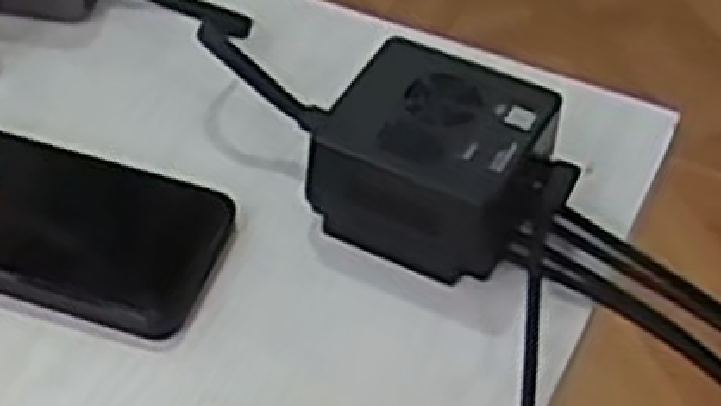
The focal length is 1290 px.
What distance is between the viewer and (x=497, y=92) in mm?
514

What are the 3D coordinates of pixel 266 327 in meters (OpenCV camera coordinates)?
(-0.036, 0.047, 0.490)

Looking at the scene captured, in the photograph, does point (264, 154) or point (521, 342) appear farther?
point (264, 154)

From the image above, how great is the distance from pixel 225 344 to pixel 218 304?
0.061 feet

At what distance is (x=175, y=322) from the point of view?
1.583 feet

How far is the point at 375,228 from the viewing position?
19.93 inches

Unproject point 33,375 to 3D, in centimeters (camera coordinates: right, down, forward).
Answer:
(-11.8, 6.2, 45.7)

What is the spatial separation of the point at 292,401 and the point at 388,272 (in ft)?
0.250

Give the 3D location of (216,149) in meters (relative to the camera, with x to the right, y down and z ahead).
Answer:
(-0.061, -0.023, 0.549)

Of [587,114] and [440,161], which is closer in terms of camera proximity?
[440,161]

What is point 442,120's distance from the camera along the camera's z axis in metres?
0.503

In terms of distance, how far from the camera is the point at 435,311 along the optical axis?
497 millimetres

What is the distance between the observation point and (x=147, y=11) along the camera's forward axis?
61.6cm

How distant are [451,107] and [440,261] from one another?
6.0 cm

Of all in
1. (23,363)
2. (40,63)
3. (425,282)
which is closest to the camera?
(23,363)

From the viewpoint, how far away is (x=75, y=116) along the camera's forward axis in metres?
0.543

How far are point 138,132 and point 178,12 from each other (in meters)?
0.092

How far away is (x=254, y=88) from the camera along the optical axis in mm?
538

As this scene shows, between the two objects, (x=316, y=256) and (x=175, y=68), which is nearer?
(x=316, y=256)

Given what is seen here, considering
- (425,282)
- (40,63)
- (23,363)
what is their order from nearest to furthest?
(23,363) → (425,282) → (40,63)

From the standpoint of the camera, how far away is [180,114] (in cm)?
56.5

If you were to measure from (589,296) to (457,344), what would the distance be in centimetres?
5.6
